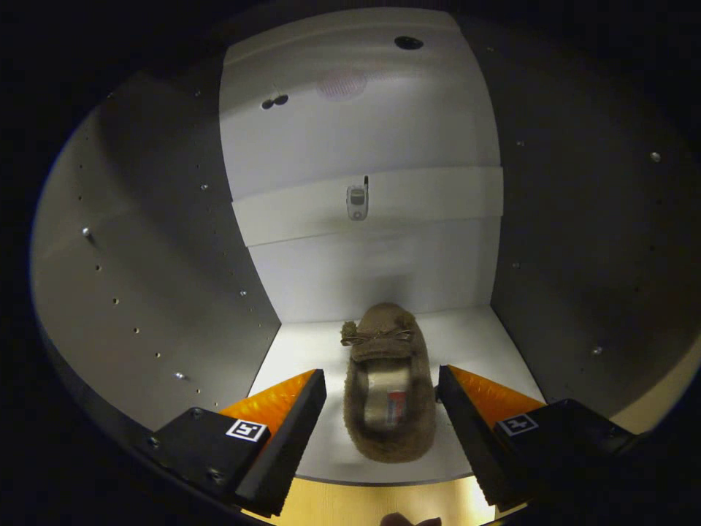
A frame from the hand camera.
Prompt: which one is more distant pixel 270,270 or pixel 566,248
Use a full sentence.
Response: Of the pair pixel 270,270 and pixel 566,248, the one farther out is pixel 270,270.

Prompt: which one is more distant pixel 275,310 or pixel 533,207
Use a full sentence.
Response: Of the pair pixel 275,310 and pixel 533,207, the one farther out is pixel 275,310.

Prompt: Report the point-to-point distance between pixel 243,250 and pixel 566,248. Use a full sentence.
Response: The segment joining pixel 243,250 and pixel 566,248 has a length of 36.2cm.

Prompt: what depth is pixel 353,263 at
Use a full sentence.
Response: In this image, the depth of pixel 353,263 is roughly 30.7cm.

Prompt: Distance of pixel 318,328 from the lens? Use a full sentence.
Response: Relative to the camera, pixel 318,328 sits at a depth of 35.0cm.

